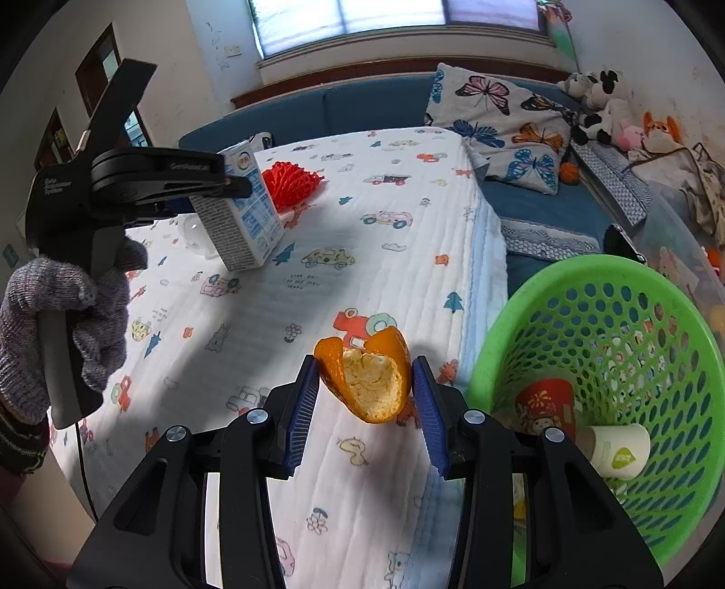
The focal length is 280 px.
What's the depth of the surface at (190, 476) in this frame? Use a full sentence.
The depth of the surface at (190, 476) is 5.1 centimeters.
Would you say the surface at (561, 277) sits under 10 centimeters away from the camera?
no
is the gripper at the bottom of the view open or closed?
it's open
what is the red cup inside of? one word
basket
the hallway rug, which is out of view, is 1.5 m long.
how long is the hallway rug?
1.5 m
Which one is more distant from the lens: the red cup at (543, 408) or the orange peel at (368, 380)? Use a full sentence.
Out of the red cup at (543, 408) and the orange peel at (368, 380), the one further from the camera is the red cup.
farther from camera: the surface at (259, 239) or the surface at (302, 135)? Use a full sentence.
Of the surface at (259, 239) and the surface at (302, 135), the camera is farther from the surface at (302, 135).
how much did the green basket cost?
can't tell from the photo
